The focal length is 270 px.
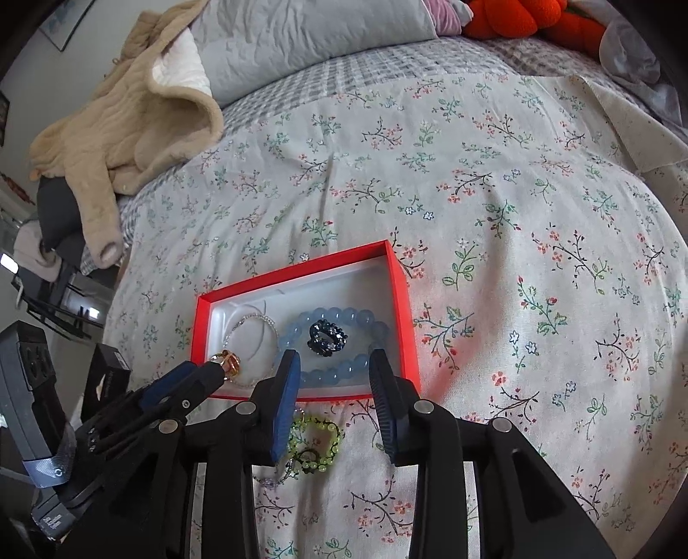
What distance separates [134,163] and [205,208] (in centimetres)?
59.9

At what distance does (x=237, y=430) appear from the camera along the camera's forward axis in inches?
2.69

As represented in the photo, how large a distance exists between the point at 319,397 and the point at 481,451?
10.5cm

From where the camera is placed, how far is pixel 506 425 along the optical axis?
63 mm

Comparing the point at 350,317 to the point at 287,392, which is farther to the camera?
the point at 350,317

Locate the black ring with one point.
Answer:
(327,338)

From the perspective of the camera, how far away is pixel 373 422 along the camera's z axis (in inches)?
6.88

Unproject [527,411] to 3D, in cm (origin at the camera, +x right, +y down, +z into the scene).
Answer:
(13.3, 8.5, 13.4)

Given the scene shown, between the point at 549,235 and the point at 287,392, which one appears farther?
the point at 549,235

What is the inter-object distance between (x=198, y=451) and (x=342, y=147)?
37.1 centimetres

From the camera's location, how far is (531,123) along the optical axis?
22.8 cm

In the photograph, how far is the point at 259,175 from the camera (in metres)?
0.377

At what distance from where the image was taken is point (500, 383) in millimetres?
150

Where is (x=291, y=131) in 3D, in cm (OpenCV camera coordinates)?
(-6.8, -24.1, 34.6)

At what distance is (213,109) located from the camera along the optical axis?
37.7 centimetres

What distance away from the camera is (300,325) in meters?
0.189

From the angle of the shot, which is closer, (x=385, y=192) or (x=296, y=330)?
(x=296, y=330)

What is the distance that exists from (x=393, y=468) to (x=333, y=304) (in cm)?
12.9
